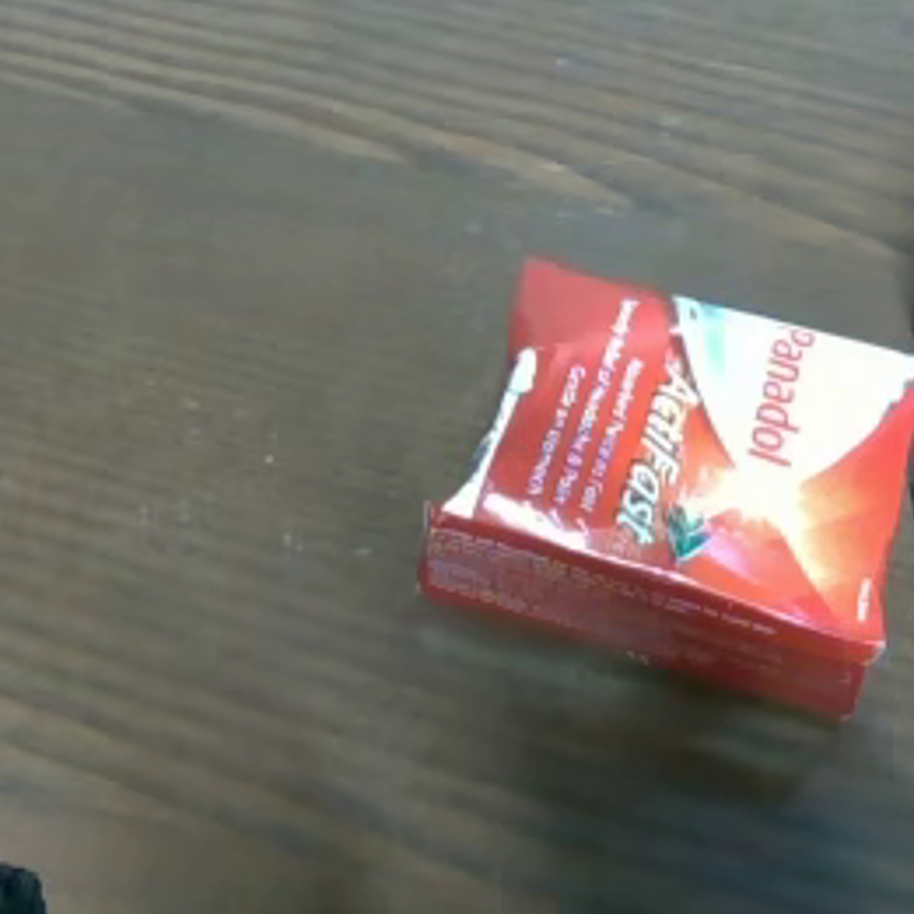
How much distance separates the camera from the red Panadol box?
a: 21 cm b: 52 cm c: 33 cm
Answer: a: 21 cm
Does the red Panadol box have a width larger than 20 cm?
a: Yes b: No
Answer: b: No
